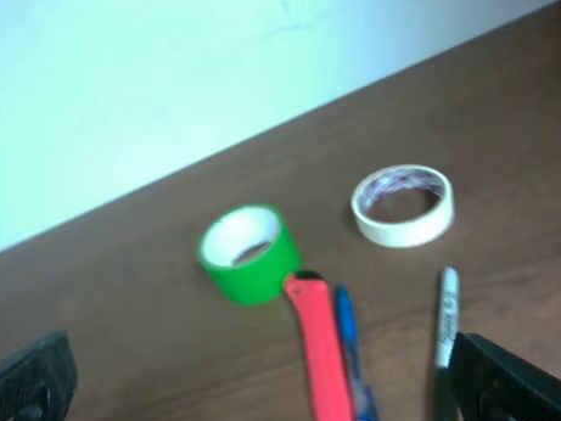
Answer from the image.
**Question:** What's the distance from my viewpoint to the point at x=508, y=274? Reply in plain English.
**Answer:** I'd say 30.8 centimeters.

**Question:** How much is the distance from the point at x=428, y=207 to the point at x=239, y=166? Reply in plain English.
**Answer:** approx 29.2 centimeters

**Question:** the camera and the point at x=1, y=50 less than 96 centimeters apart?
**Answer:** yep

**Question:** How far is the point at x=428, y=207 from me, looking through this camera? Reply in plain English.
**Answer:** Estimated at 38.9 centimeters.

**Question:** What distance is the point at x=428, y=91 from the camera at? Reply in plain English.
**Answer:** Roughly 55.2 centimeters from the viewpoint.

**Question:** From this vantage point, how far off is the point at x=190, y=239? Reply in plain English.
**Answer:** Looks like 49.1 centimeters.

